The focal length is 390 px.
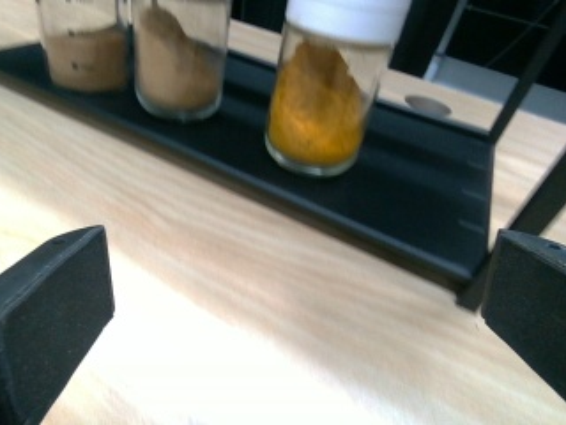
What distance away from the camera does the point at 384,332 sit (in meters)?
0.173

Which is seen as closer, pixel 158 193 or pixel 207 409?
pixel 207 409

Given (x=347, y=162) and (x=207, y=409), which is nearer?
(x=207, y=409)

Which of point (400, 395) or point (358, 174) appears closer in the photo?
point (400, 395)

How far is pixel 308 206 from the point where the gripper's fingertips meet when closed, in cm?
9.4

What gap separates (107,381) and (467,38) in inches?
82.81

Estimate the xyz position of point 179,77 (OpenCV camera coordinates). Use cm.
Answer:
(-6.2, -8.1, 22.6)

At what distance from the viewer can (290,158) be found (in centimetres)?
22.4

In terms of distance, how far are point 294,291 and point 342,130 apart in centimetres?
9.2

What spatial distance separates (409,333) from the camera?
0.577ft

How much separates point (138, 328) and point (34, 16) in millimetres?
426

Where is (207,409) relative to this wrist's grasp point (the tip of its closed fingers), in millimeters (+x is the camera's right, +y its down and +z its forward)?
(-28, 61, 18)

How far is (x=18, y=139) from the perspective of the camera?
0.749 feet

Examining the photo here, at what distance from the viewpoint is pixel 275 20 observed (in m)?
1.633

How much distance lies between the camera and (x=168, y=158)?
0.241 metres

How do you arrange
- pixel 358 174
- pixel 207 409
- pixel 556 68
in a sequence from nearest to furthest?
pixel 207 409
pixel 358 174
pixel 556 68

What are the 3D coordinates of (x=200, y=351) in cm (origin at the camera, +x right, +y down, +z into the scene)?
(-3.2, 5.3, 14.6)

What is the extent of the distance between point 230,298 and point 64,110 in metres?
0.195

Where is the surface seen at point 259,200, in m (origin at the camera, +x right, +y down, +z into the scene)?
(-0.014, -0.007, 0.223)

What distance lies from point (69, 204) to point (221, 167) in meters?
0.083

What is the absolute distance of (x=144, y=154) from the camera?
23.8 cm

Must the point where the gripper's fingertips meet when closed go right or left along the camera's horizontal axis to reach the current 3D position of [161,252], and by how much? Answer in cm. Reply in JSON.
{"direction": "left", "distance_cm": 6.1}

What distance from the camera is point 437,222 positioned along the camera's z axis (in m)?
0.219

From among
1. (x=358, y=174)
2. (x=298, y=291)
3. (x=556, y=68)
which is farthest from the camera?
(x=556, y=68)

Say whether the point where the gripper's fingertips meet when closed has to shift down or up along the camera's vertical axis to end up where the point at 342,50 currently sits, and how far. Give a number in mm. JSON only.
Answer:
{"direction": "up", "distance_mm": 85}

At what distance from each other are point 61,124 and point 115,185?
76 mm

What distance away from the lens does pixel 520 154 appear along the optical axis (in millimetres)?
343
